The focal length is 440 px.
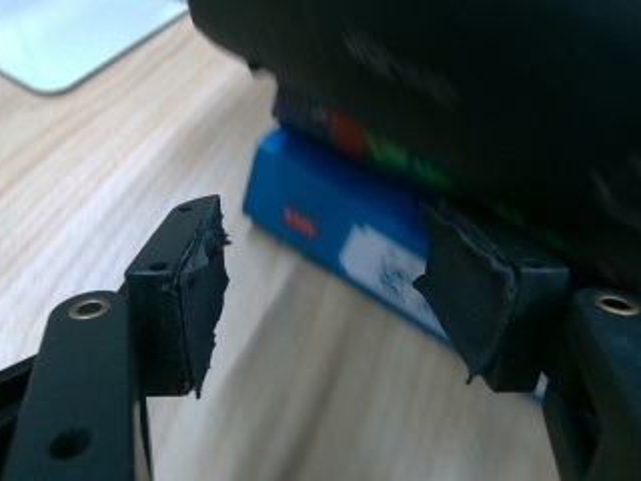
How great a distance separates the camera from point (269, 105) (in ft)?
0.58

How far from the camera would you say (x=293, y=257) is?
0.454 feet

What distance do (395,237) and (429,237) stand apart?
15 millimetres

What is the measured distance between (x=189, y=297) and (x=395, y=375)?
7.1cm

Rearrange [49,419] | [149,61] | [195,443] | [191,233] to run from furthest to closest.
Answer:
[149,61] > [195,443] > [191,233] > [49,419]

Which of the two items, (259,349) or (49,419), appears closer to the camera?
(49,419)

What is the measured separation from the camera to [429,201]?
0.373 feet

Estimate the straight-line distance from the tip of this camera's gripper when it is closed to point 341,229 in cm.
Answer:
0.9

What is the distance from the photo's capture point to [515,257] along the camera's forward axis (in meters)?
0.07

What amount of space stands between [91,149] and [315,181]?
9.0cm

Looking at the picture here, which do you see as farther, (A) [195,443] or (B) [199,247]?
(A) [195,443]

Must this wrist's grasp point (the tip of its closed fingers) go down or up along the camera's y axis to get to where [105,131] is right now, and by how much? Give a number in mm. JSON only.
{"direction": "up", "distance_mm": 42}

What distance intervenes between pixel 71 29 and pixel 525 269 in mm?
205

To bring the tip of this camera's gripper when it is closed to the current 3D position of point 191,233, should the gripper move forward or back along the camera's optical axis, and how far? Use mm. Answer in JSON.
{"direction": "back", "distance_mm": 30}

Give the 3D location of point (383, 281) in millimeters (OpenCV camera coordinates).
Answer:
(18, 12, 123)

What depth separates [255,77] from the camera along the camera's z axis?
184 mm

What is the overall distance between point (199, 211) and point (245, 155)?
7.3cm

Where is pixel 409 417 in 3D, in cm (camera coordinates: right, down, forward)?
(2.4, 4.7, 11.7)

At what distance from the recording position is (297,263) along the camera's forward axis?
0.14 m

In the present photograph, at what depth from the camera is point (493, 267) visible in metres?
0.08

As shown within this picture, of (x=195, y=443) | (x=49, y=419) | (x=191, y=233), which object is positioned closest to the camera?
(x=49, y=419)

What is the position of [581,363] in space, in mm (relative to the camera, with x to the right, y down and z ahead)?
(39, 18, 66)

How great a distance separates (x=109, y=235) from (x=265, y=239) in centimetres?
4.9

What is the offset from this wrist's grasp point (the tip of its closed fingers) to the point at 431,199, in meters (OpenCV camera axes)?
(0.024, -0.013, 0.001)

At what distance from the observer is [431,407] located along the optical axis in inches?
4.69

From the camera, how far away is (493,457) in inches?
4.51

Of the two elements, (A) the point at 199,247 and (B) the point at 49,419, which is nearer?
(B) the point at 49,419
